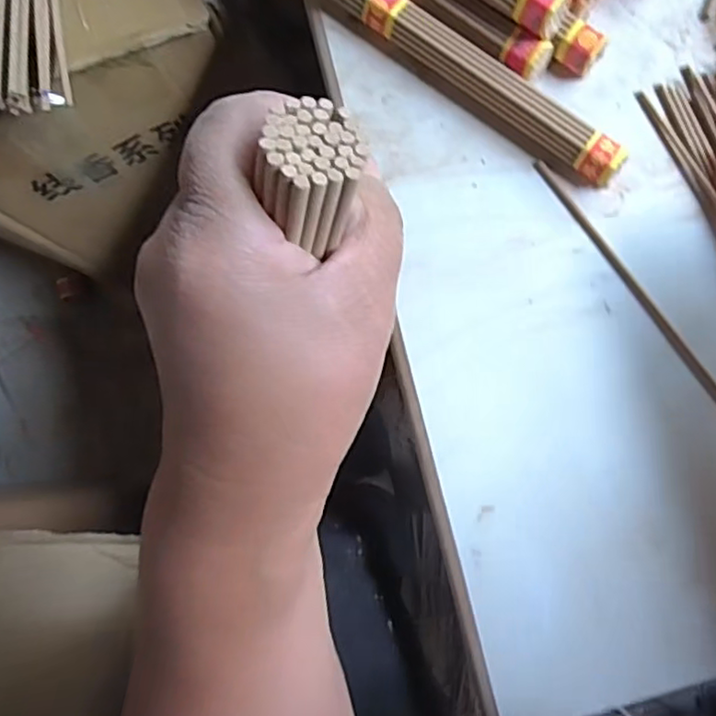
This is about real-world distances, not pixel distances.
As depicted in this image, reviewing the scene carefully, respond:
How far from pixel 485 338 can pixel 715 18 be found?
0.250 m

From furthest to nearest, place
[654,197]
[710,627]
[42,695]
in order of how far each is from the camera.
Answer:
[42,695]
[654,197]
[710,627]

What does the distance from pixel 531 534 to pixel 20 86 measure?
0.409 meters

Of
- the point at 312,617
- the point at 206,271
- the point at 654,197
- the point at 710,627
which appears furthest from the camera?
the point at 654,197

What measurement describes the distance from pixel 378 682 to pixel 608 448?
176 mm

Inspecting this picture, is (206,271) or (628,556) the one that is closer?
(206,271)

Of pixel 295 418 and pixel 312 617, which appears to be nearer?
pixel 295 418

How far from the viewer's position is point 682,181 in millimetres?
336

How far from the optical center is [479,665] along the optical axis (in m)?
0.321

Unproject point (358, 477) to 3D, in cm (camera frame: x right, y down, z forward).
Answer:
(0.7, 13.2, 71.1)

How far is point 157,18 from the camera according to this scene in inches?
17.57

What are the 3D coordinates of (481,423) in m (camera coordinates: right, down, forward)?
(0.070, 0.036, 0.336)

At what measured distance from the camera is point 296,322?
0.158 metres

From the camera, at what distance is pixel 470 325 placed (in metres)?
0.340

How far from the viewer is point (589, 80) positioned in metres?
0.356

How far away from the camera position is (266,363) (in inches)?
6.20

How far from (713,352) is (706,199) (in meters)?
0.090

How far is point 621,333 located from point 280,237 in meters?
0.243

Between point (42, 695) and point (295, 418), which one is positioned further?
point (42, 695)

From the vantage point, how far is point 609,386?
0.328 meters

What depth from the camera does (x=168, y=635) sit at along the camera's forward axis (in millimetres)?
198

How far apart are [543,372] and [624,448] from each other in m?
0.061

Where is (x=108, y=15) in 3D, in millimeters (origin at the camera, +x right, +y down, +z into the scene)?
(-163, -232, 446)
